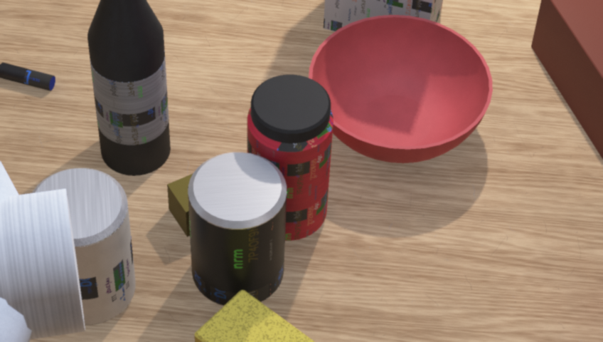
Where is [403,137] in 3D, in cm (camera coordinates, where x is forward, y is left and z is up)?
(124.2, -8.9, 2.9)

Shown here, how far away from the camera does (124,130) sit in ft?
3.82

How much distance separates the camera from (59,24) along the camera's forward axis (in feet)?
4.34

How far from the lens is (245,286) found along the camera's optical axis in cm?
110.1

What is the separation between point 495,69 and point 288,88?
284 millimetres

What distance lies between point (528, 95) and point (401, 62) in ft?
0.39

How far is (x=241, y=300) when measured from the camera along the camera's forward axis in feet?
3.57

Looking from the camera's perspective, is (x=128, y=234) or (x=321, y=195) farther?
(x=321, y=195)

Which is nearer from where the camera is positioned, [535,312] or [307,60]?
[535,312]

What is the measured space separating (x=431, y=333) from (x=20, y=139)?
396mm

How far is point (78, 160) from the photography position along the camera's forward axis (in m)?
1.22

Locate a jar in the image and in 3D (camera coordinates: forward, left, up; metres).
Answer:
(295, 145), at (1.078, 0.005, 0.019)

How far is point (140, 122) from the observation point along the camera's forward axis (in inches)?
45.66

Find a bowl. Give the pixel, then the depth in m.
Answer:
(402,87), 1.278 m

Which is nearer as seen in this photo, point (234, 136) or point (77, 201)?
point (77, 201)

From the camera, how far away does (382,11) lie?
1291 millimetres

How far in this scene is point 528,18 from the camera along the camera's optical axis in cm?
134.9

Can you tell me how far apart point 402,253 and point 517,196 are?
11.9 cm

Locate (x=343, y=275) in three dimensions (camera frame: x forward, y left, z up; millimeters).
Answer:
(1150, -34, -84)
